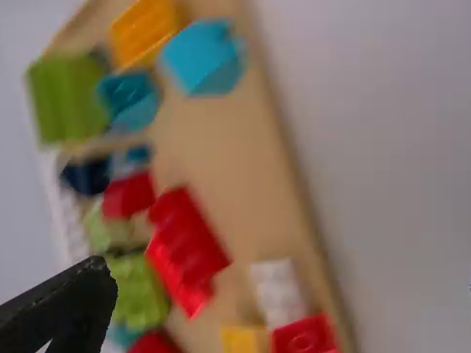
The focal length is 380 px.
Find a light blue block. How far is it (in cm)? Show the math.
Pixel: (206, 58)
Edge pixels: (161, 63), (238, 52)
Size in the image = √((238 − 161)² + (63 − 52)²) = 78 px
Actual size ≈ 4.3 cm
Depth = focal length × actual size ÷ size in the image = 380 × 4.3 ÷ 78 = 20.9 cm
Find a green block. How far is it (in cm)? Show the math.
Pixel: (68, 96)
Edge pixels: (63, 54), (77, 140)
Size in the image = √((77 − 63)² + (140 − 54)²) = 87 px
Actual size ≈ 5.9 cm
Depth = focal length × actual size ÷ size in the image = 380 × 5.9 ÷ 87 = 25.8 cm
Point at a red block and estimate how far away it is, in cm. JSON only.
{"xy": [186, 240], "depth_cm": 24.5}
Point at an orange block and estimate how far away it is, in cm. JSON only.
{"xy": [145, 25], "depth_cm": 22.5}
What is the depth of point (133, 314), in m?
0.294
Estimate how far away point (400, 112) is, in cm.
16.6
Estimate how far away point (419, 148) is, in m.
0.164
